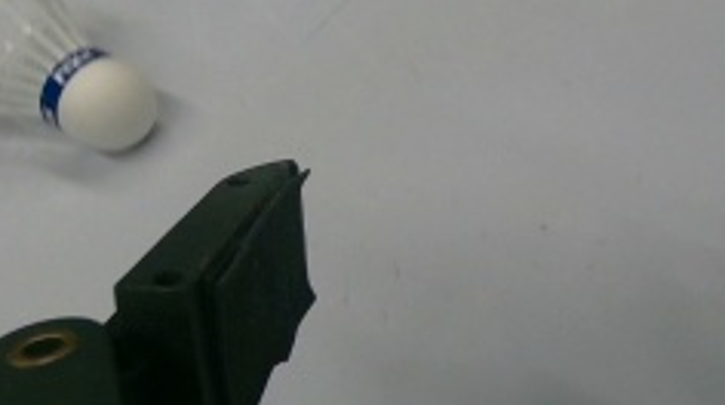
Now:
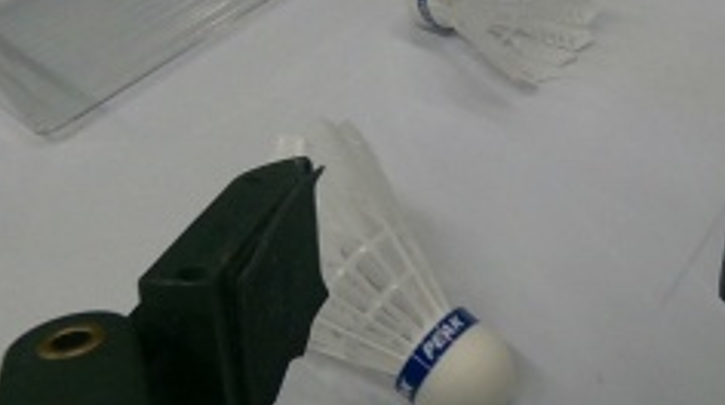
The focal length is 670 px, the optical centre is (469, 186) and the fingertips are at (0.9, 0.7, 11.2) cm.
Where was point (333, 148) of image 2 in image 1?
out of view
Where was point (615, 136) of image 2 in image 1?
out of view
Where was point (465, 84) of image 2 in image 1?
out of view
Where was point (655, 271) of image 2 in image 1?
[305, 24]
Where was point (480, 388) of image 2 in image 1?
[119, 113]
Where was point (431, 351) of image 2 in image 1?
[61, 76]
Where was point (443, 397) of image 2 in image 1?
[82, 119]
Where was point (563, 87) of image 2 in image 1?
out of view
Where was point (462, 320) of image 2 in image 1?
[93, 54]
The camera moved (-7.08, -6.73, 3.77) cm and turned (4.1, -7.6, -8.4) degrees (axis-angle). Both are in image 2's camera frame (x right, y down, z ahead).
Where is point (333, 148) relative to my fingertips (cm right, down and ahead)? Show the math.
In image 1: out of view, so can't triangulate
Depth by eye ~ 16.7 cm
Right of the camera = (x - centre x) * depth / focal length = (333 - 469) * 16.7 / 670 = -3.4 cm
Down from the camera = (y - centre y) * depth / focal length = (148 - 186) * 16.7 / 670 = -0.9 cm
Offset = (right, down, depth) - fingertips = (-3.4, -0.9, 16.7) - (0.9, 0.7, 11.2) = (-4.3, -1.6, 5.5) cm
Would the fingertips close on that exact spot? no
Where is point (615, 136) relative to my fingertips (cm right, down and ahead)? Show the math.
In image 1: out of view, so can't triangulate
Depth by eye ~ 23.4 cm
Right of the camera = (x - centre x) * depth / focal length = (615 - 469) * 23.4 / 670 = 5.1 cm
Down from the camera = (y - centre y) * depth / focal length = (136 - 186) * 23.4 / 670 = -1.7 cm
Offset = (right, down, depth) - fingertips = (5.1, -1.7, 23.4) - (0.9, 0.7, 11.2) = (4.2, -2.4, 12.2) cm
Would the fingertips close on that exact spot? no
